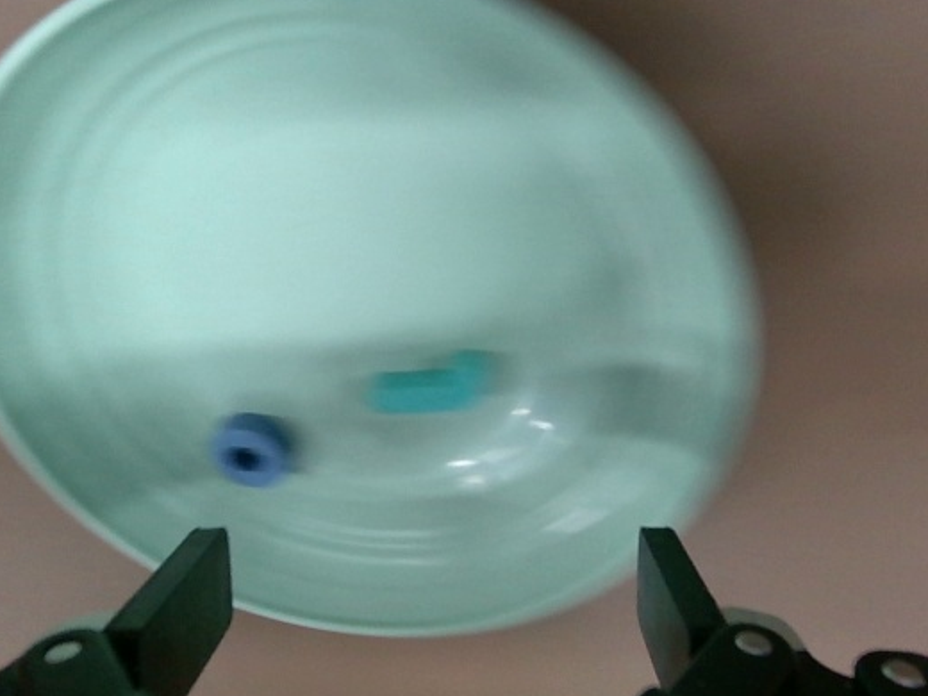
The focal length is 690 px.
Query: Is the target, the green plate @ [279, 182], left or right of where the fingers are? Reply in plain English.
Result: Left, judging by the image.
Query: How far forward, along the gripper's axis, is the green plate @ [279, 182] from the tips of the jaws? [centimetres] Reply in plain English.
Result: 1.7 cm or so.
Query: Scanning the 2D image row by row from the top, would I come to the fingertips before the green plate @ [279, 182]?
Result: No.
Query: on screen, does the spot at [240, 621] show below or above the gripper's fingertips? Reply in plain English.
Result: The spot at [240, 621] appears below the gripper's fingertips in the camera image.
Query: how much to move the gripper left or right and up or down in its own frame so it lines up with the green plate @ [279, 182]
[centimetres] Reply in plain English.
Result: Shift 4.0 cm to the left and 8.6 cm up.
